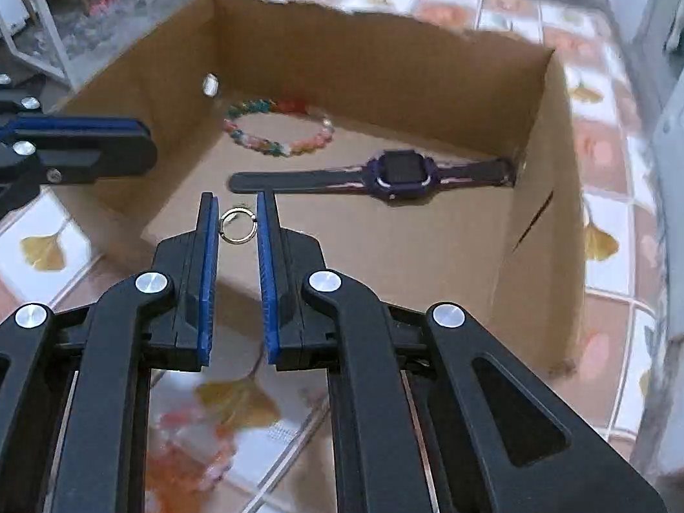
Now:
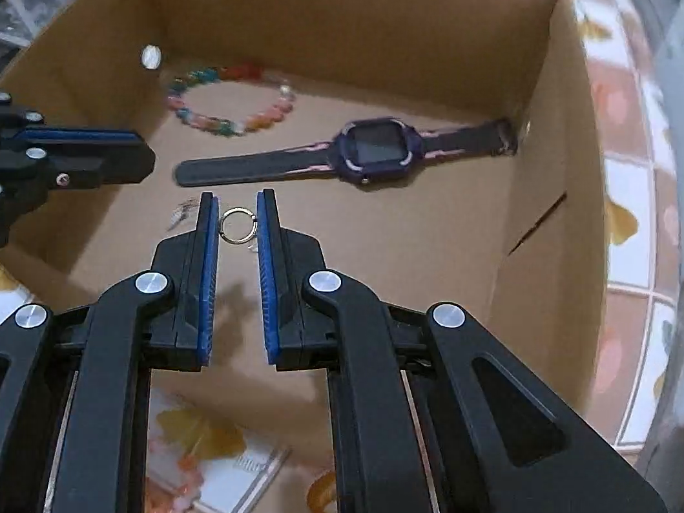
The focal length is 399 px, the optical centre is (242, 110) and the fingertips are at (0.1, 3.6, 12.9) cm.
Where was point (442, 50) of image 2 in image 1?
[457, 96]
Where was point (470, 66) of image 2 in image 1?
[480, 112]
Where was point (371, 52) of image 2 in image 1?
[400, 95]
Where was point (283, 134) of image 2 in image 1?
[324, 158]
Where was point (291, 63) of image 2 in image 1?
[332, 102]
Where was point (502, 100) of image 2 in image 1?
[505, 143]
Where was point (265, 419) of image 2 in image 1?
[300, 390]
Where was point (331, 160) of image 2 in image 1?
[365, 179]
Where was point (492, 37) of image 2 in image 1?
[498, 88]
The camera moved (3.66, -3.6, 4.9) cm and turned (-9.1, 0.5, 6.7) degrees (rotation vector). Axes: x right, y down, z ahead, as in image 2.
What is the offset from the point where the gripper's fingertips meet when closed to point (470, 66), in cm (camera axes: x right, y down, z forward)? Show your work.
Same point in image 1: (480, 112)
Lens distortion: large, but it has little effect on this depth
Corrected for the turn = (480, 112) rotated by (9.1, -0.5, -6.7) degrees = (474, 20)
Disparity in y = 20 - 66 = -46 px
Pixels from centre = 20 - 110 = -90 px
Depth = (focal length * move down - pixels from centre * move ahead) / disparity = (399 * (-3.6) - (-90) * 4.9) / (-46) = (-1436.4 - (-441)) / (-46) = -995.4 / (-46) = 21.6 cm
Right of the camera: about 14.0 cm
Down from the camera: about -2.7 cm
From the fingertips = (right, down, depth) - fingertips = (14.0, -2.7, 21.6) - (0.1, 3.6, 12.9) = (13.9, -6.3, 8.7) cm
Would closing now pinch that exact spot? no
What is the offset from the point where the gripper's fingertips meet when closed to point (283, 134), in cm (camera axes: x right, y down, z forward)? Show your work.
Same point in image 1: (324, 158)
Lens distortion: small
Corrected for the turn = (324, 158) rotated by (9.1, -0.5, -6.7) degrees = (321, 85)
Disparity in y = 85 - 134 = -49 px
Pixels from centre = 85 - 110 = -25 px
Depth = (focal length * move down - pixels from centre * move ahead) / disparity = (399 * (-3.6) - (-25) * 4.9) / (-49) = (-1436.4 - (-122.5)) / (-49) = -1313.9 / (-49) = 26.8 cm
Right of the camera = (x - centre x) * depth / focal length = (283 - 242) * 26.8 / 399 = 2.8 cm
Down from the camera = (y - centre y) * depth / focal length = (134 - 110) * 26.8 / 399 = 1.6 cm
From the fingertips = (right, down, depth) - fingertips = (2.8, 1.6, 26.8) - (0.1, 3.6, 12.9) = (2.7, -2.0, 13.9) cm
Would closing now pinch that exact spot? no
